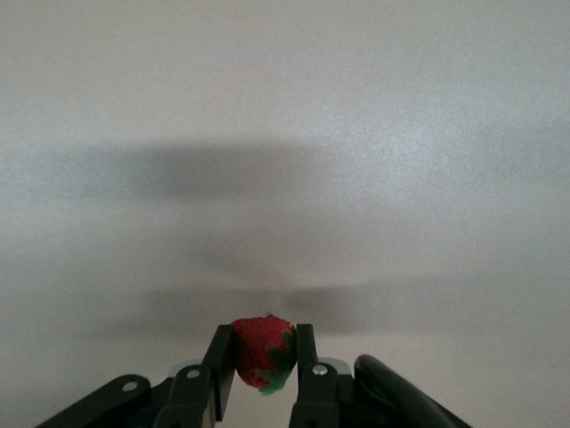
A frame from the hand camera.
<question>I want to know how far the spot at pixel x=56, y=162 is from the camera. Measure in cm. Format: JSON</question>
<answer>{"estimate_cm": 19.7}</answer>
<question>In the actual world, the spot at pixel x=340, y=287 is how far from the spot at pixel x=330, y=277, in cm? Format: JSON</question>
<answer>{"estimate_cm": 0.8}</answer>
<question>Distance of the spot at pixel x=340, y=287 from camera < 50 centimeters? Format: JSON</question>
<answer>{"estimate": true}</answer>
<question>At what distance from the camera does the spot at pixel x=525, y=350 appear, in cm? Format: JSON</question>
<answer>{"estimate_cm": 20.4}</answer>
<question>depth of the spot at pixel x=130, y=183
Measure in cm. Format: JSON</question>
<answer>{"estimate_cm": 19.8}</answer>
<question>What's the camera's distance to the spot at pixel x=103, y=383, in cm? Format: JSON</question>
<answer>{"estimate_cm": 21.6}</answer>
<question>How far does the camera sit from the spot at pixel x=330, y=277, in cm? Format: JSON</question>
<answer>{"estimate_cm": 20.2}</answer>
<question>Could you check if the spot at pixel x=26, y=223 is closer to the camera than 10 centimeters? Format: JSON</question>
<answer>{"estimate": false}</answer>
